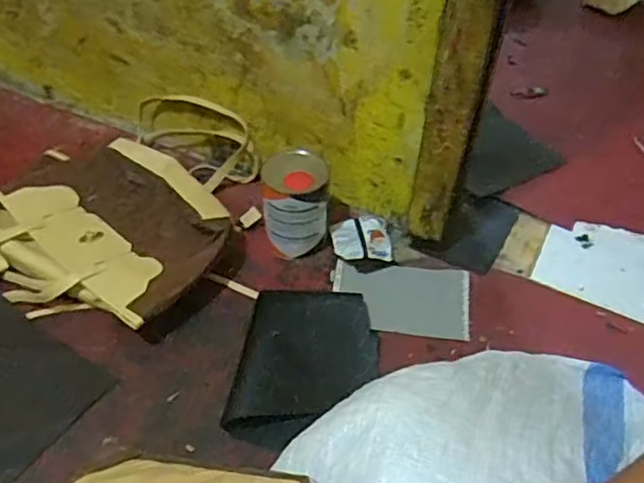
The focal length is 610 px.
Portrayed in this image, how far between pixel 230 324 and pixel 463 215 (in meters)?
0.461

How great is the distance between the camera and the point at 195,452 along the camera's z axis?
75.0cm

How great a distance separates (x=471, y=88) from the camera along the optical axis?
781mm

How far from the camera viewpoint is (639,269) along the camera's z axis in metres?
1.005

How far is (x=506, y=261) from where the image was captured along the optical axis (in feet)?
3.315

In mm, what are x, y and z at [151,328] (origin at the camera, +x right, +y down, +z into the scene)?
(-238, 121, 879)

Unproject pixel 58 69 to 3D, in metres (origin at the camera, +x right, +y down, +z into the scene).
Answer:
(-0.508, -0.335, 1.229)

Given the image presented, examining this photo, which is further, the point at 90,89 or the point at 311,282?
the point at 90,89

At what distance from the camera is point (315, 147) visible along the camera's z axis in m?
1.022

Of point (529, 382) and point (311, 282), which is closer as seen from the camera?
point (529, 382)

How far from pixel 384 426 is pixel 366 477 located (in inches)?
1.90

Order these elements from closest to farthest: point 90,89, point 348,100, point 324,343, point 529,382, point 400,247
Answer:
1. point 529,382
2. point 324,343
3. point 348,100
4. point 400,247
5. point 90,89

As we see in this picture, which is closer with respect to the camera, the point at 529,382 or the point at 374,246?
the point at 529,382

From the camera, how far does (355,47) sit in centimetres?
86.4

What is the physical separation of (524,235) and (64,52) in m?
0.914

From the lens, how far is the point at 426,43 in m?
0.817

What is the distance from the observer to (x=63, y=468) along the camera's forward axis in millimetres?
723

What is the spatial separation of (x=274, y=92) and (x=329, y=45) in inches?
5.77

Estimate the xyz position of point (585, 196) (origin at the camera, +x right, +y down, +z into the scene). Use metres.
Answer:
(0.536, -0.092, 1.216)

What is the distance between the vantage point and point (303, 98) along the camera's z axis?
977 mm

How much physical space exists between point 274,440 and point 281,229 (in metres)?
0.325

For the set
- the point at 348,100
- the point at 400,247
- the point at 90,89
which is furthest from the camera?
the point at 90,89

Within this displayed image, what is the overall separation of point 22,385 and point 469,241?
0.712 m
